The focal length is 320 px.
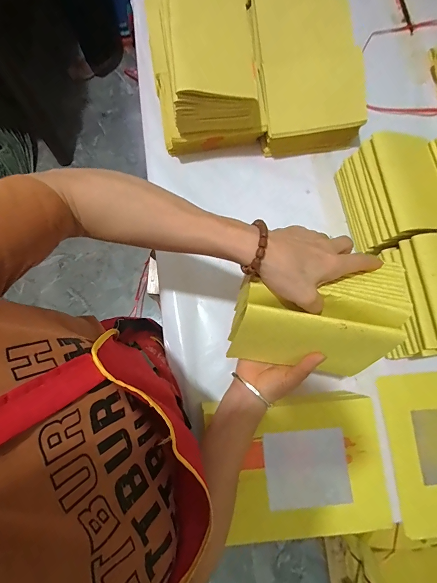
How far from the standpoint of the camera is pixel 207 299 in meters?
0.543

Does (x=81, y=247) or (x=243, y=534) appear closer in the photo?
(x=243, y=534)

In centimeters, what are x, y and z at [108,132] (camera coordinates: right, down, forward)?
(-60.2, -86.4, 166.1)

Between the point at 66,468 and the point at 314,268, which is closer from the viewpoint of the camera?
the point at 66,468

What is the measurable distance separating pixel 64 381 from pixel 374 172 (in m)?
0.509

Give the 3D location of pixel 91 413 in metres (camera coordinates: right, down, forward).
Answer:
(-0.090, 0.085, 0.215)

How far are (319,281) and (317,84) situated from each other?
16.05 inches

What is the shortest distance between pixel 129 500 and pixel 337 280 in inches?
10.77

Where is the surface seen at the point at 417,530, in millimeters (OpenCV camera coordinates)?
(297, 361, 512)

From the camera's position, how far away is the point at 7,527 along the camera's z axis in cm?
13.8

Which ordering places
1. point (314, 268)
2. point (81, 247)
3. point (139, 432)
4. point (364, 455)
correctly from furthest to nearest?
point (81, 247), point (364, 455), point (314, 268), point (139, 432)

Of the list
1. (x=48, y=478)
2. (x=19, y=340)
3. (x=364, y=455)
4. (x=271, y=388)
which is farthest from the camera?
(x=364, y=455)

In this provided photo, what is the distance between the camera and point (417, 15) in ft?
2.242

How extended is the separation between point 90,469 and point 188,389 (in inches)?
11.62

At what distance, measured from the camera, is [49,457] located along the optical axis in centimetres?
18.1

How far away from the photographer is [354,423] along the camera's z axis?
43.9 centimetres

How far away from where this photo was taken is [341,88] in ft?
1.755

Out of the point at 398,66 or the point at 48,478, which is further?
the point at 398,66

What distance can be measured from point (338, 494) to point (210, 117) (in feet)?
1.784

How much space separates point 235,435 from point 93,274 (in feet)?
4.030

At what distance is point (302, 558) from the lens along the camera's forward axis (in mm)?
1279

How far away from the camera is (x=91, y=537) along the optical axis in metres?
0.175

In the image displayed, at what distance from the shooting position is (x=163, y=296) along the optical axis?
0.532 meters
